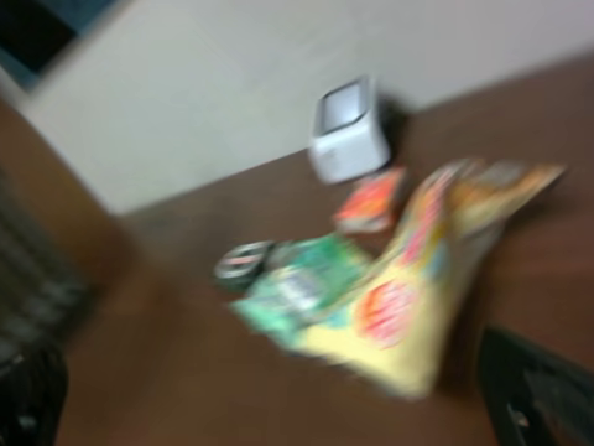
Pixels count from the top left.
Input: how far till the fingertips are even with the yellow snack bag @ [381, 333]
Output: 4.4 inches
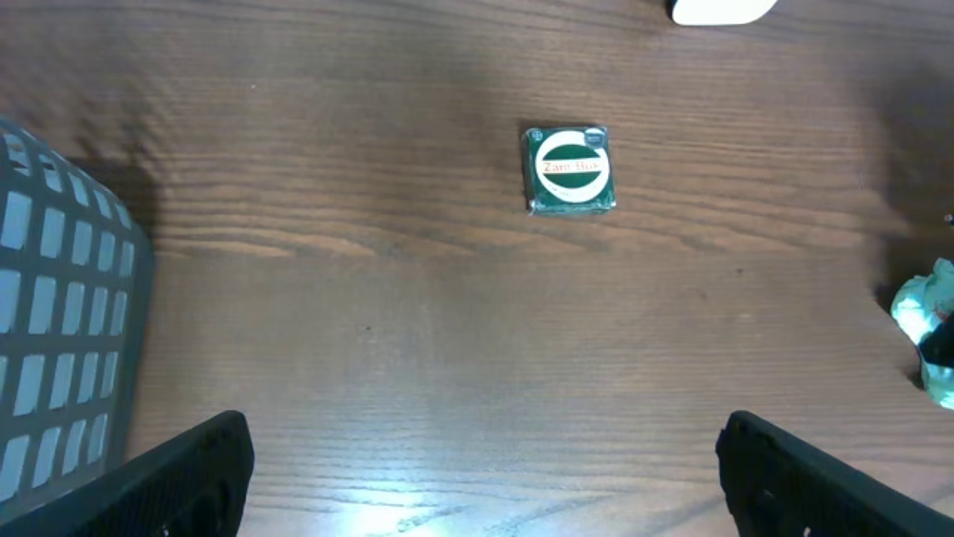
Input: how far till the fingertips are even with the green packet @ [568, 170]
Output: 11.3 inches
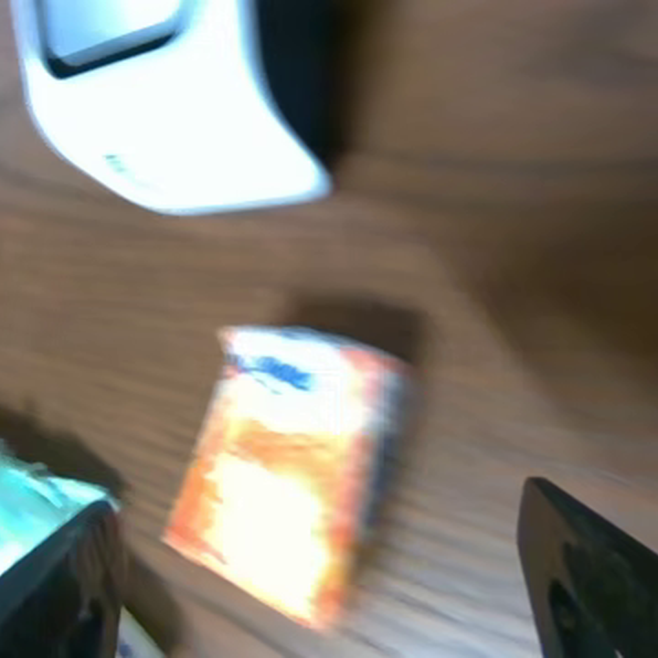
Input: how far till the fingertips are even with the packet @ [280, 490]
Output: 2.1 inches
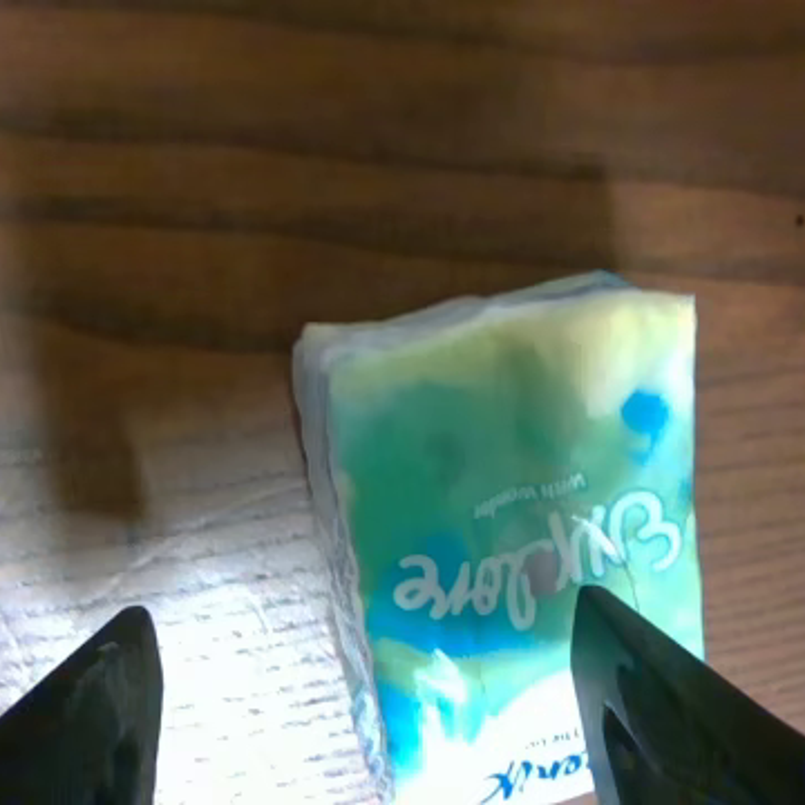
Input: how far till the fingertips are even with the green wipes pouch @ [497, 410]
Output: 0.7 inches
